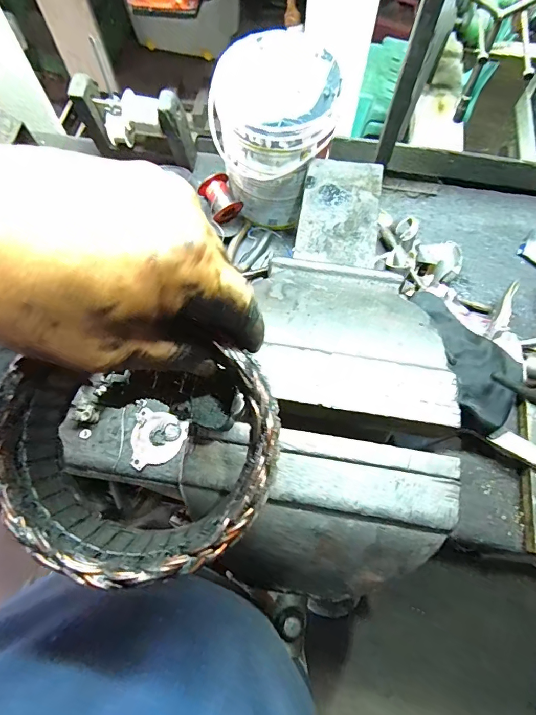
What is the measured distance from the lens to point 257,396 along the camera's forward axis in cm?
18.7

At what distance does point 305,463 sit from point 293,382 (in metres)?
0.060

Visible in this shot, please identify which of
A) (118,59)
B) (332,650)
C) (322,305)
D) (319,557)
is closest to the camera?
(319,557)

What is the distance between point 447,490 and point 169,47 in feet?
8.250

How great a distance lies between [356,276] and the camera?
442mm

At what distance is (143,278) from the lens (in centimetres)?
13.5

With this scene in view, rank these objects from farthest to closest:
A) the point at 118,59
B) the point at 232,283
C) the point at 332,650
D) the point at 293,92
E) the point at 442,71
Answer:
the point at 118,59 > the point at 332,650 > the point at 442,71 > the point at 293,92 > the point at 232,283

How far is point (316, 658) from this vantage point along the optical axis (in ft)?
3.605

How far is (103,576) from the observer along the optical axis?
173 mm

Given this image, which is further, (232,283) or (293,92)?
(293,92)

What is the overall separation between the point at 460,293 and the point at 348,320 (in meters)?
0.385

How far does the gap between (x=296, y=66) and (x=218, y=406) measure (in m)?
0.588

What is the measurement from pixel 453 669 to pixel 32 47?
2.691m

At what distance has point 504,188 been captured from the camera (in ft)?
2.357

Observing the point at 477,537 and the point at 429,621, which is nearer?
the point at 477,537

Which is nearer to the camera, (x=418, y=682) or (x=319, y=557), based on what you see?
(x=319, y=557)

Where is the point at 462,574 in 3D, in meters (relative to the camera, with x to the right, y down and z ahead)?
(0.575, 0.642, 1.201)

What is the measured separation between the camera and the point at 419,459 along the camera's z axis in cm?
28.9

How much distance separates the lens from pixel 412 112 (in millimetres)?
875

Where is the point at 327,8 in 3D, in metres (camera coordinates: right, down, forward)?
(0.092, -0.547, 0.636)

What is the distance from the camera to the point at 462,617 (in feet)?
3.815

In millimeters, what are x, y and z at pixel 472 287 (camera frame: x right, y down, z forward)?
(331, -113, 657)

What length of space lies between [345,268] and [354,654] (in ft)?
4.375
